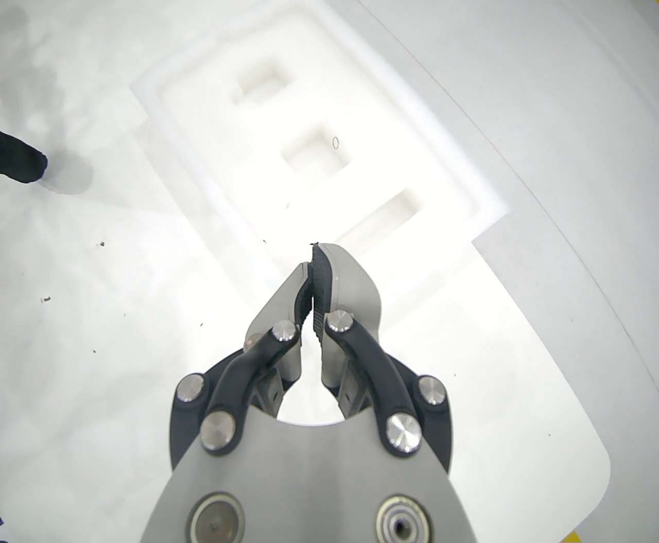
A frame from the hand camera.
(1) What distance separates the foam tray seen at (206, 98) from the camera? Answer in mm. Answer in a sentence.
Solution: The foam tray seen at (206, 98) has a depth from the camera of 223 mm.
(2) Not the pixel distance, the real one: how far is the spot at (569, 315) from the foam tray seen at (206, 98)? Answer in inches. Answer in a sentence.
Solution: distance from the spot at (569, 315) to the foam tray seen at (206, 98) is roughly 17.2 in
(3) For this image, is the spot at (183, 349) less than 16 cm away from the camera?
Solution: nope
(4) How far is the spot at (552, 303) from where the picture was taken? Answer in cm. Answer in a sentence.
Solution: The z-distance from the camera to the spot at (552, 303) is 24.8 cm.
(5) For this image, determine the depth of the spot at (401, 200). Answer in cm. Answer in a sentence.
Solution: The distance between the lens and the spot at (401, 200) is 21.5 cm.
